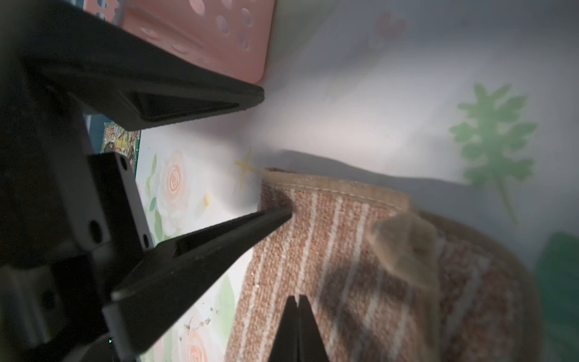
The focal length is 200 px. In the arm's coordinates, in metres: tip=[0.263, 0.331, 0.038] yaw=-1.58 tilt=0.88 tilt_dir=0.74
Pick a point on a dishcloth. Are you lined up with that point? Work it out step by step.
Dishcloth: pixel (344, 245)
Where the gripper would land if it went straight down: (314, 290)
Error right in the image ≈ 0.020 m
Error up in the image ≈ 0.024 m
Image right, in the arm's axes = (cos(yaw), sin(yaw)) = (cos(-1.58), sin(-1.58)) = (-0.009, -1.000)
Image up, in the arm's axes = (-sin(yaw), cos(yaw)) = (1.000, -0.009)
Move = error right × image right + error up × image up = 0.020 × (-0.009, -1.000) + 0.024 × (1.000, -0.009) = (0.024, -0.020) m
Goal = tip + move = (0.263, 0.331) + (0.024, -0.020) = (0.287, 0.311) m
Distance to move = √(0.024² + (-0.020)²) = 0.031 m
Lined up (within 0.02 m)? 0.031 ≥ 0.02, so no
